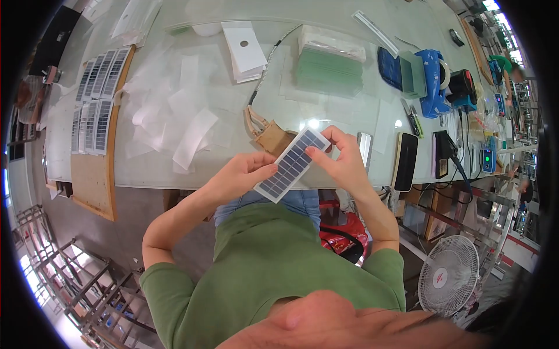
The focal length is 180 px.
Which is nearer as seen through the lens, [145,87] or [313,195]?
[145,87]

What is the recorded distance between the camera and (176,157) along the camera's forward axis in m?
0.342

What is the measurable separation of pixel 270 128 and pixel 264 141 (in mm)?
26

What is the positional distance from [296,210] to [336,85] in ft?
1.164

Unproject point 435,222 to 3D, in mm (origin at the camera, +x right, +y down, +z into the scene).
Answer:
(1130, 369, 862)

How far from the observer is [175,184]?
0.359m

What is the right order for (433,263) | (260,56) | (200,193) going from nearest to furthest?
(200,193), (260,56), (433,263)

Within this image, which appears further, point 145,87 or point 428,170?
point 428,170

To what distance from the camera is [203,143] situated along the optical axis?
1.082 feet

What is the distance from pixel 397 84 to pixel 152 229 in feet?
2.212

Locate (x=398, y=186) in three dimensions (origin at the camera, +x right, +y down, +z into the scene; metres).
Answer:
(0.327, 0.042, 0.404)

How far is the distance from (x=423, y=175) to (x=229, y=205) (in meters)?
0.612

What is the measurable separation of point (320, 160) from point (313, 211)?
0.304m

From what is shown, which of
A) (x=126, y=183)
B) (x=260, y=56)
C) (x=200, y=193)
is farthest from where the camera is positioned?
(x=126, y=183)

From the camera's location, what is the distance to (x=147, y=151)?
1.071 feet

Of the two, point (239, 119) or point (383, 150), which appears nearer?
point (239, 119)

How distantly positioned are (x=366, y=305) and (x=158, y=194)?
1.351 metres

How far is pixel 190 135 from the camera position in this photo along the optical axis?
323mm

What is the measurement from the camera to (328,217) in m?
1.270

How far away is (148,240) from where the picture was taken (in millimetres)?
262

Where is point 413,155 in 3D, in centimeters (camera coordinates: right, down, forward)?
(38.6, -4.5, 40.0)

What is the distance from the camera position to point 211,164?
36.8 cm

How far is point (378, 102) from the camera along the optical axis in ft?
1.225
